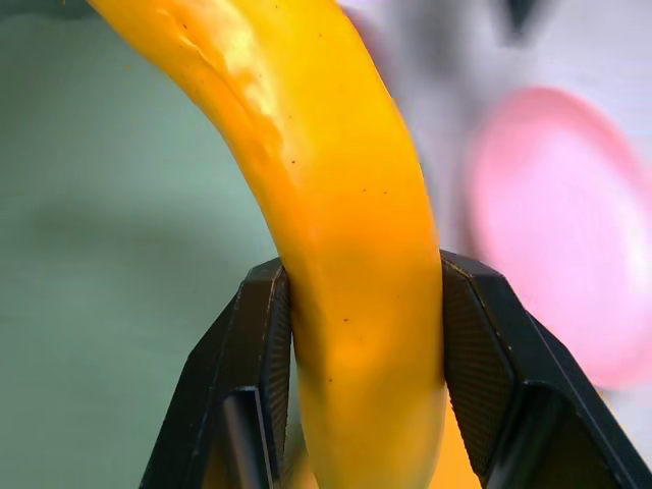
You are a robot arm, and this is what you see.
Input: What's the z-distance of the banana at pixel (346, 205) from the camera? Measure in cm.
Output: Estimated at 7.5 cm.
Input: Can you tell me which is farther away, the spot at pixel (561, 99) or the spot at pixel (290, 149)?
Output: The spot at pixel (561, 99) is further.
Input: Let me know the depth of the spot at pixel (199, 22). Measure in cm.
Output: It's roughly 6.8 cm from the lens.
